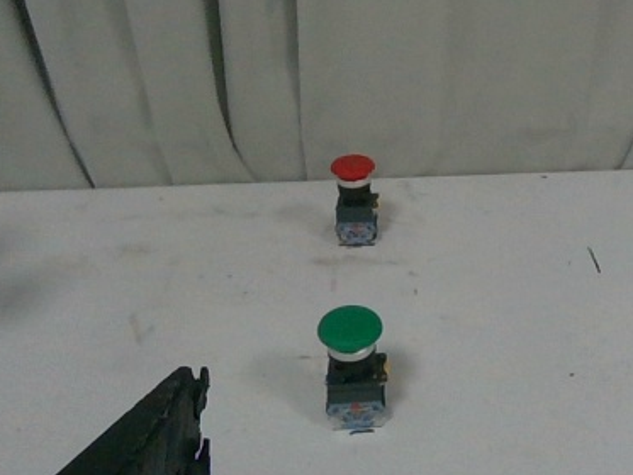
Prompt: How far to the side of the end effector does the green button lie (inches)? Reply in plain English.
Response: 1.4 inches left, approximately.

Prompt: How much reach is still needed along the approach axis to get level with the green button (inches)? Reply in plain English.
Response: Around 9.2 inches to go.

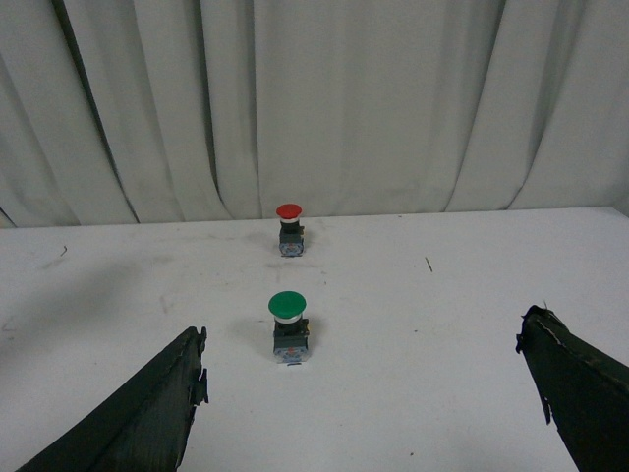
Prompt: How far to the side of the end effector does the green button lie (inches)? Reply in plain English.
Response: 1.4 inches left, approximately.

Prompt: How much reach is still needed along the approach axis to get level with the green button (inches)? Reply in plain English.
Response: Around 9.2 inches to go.

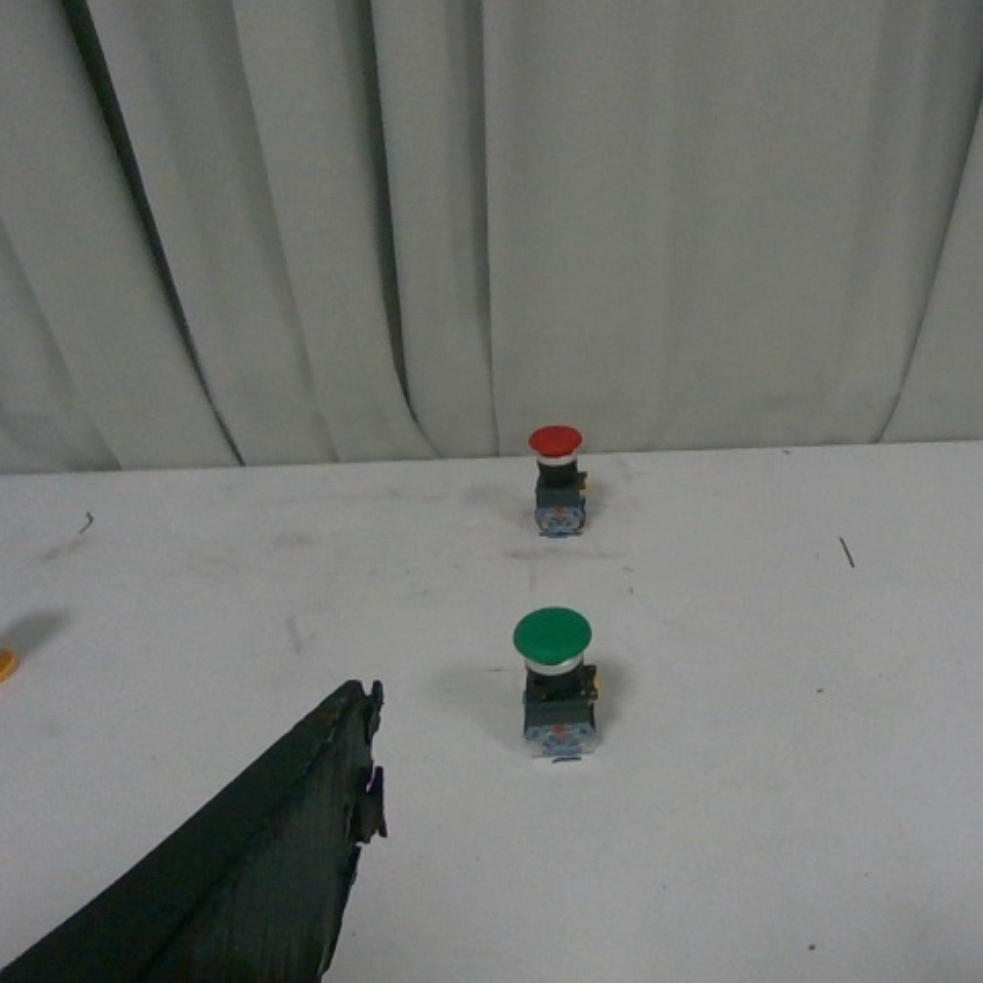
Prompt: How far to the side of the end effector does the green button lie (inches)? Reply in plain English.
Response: 1.4 inches left, approximately.

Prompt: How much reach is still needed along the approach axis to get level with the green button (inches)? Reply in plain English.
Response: Around 9.2 inches to go.

